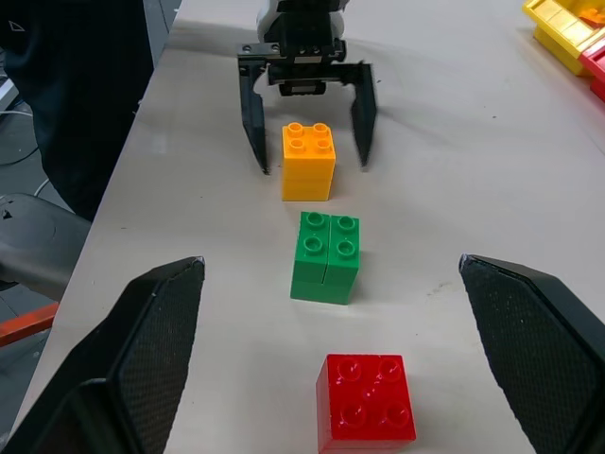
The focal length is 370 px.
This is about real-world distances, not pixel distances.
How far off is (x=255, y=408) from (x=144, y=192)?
0.481 feet

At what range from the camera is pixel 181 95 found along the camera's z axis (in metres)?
0.305

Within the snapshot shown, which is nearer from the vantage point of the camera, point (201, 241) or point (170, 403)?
point (170, 403)

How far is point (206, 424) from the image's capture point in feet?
0.501

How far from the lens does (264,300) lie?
19.2cm

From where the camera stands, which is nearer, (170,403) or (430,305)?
(170,403)

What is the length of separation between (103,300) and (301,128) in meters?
0.142

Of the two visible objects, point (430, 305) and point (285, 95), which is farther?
point (285, 95)

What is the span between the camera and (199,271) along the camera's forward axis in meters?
0.095

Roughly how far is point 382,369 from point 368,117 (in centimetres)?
17.1

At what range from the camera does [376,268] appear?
0.695 ft

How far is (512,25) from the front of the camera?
0.448 meters

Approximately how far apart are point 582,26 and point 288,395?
0.449 meters

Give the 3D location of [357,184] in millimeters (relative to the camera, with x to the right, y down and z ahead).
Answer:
(41, -28, 252)

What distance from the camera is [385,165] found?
26.8cm

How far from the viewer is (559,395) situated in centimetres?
6.5

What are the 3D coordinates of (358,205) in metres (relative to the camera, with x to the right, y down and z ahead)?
(0.039, -0.013, 0.240)
